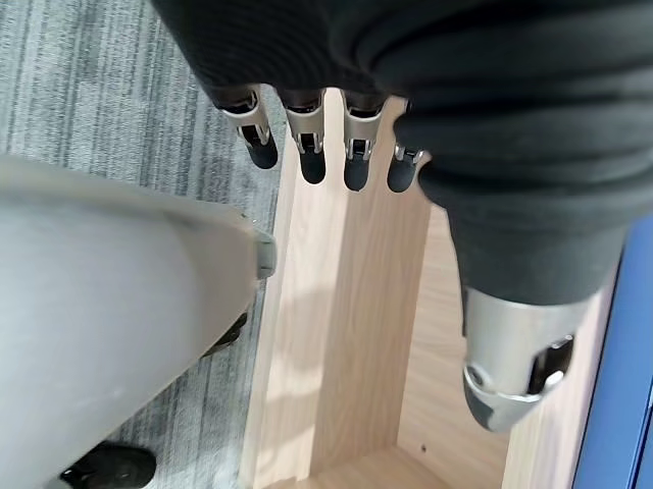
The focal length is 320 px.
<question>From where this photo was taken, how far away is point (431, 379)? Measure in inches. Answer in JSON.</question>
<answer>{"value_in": 25.3}</answer>
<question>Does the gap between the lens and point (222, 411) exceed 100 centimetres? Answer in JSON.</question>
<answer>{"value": false}</answer>
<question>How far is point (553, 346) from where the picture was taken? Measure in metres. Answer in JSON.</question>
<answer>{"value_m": 0.067}</answer>
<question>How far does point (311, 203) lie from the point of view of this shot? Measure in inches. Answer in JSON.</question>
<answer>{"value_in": 20.6}</answer>
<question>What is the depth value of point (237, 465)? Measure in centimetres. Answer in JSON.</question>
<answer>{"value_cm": 55.5}</answer>
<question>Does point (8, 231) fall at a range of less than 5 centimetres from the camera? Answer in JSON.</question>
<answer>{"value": false}</answer>
